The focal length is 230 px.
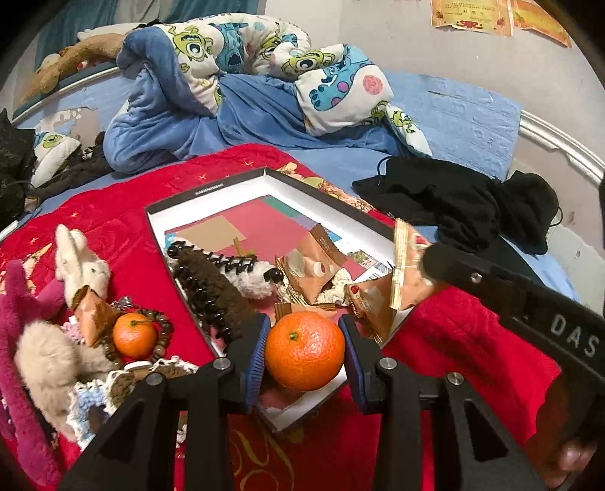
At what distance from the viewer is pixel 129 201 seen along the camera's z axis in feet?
1.19

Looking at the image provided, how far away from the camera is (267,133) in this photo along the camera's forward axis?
2.223 ft

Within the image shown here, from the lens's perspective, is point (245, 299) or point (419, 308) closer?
point (245, 299)

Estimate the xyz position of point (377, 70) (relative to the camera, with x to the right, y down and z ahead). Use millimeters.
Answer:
(272, -692, 607)

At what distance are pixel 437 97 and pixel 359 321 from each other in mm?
940

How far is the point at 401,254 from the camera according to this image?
0.13 meters

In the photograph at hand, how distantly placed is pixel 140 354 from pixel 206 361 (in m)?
0.06

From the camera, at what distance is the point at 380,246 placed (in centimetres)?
25.4

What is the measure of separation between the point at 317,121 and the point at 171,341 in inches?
30.58

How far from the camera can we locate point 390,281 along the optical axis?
6.20 inches

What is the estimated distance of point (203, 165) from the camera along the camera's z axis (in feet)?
1.64

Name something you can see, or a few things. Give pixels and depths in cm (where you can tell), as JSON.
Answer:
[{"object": "orange tangerine", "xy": [304, 349], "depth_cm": 8.9}, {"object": "bundled blue quilt", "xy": [246, 94], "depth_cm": 63.3}, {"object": "black box", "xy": [212, 187], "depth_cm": 32.1}, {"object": "pink plush", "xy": [9, 358]}, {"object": "red blanket", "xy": [473, 332], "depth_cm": 17.2}]

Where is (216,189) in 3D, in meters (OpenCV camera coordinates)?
(-0.131, -0.106, 0.323)

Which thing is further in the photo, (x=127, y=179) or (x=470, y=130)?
(x=470, y=130)

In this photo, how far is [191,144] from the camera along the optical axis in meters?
0.58

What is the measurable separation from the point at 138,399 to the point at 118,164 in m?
0.71

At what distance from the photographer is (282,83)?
0.69 meters

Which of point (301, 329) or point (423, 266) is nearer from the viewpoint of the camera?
point (301, 329)
